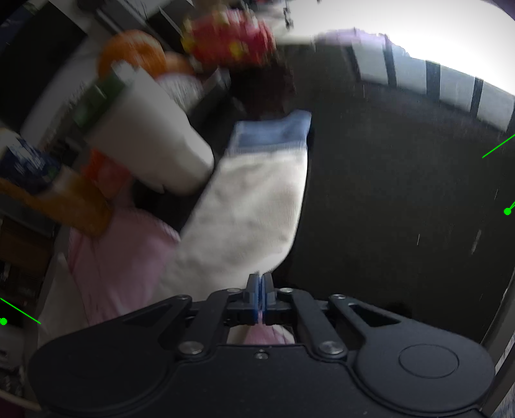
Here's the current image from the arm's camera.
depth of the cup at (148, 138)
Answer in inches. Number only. 7.4
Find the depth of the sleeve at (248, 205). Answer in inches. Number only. 7.8
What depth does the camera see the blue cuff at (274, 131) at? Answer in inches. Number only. 8.6
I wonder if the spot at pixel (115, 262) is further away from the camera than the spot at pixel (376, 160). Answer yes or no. yes
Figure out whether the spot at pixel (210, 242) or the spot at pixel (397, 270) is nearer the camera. spot at pixel (397, 270)
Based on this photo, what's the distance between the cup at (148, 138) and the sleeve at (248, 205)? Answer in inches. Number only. 4.3
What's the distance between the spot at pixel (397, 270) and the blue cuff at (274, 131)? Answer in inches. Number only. 6.4
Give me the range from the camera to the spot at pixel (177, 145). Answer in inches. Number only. 8.5
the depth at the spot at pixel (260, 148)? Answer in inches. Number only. 8.5
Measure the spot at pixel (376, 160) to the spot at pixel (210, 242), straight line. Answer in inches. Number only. 6.0
